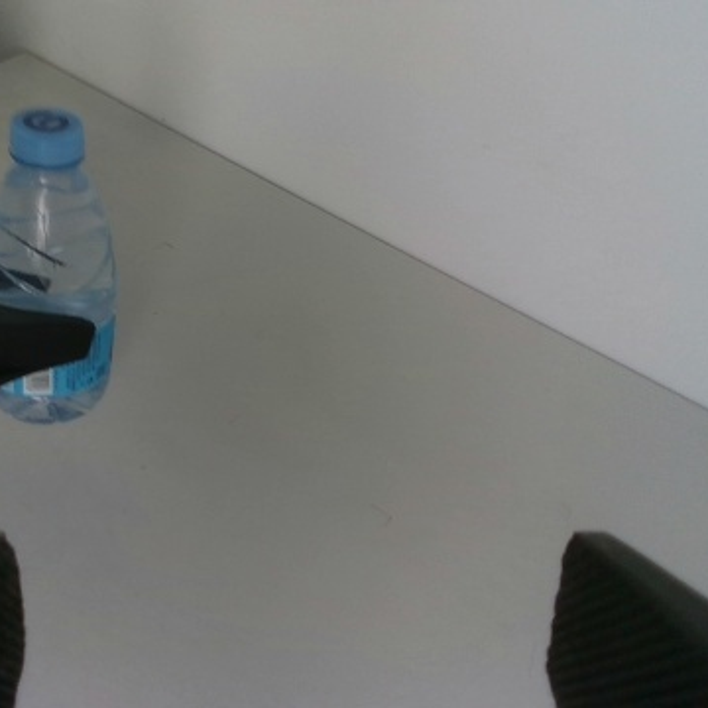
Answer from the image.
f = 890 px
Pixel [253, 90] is 9.0 cm above the tabletop.
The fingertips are 31.4 cm off the tabletop.
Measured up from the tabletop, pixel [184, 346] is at 0.0 cm.
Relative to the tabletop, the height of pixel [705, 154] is 16.9 cm.
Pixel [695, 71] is 21.1 cm above the tabletop.
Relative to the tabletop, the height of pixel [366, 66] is 14.5 cm.
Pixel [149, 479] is 0.0 cm above the tabletop.
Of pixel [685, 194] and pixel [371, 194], pixel [685, 194] is higher.
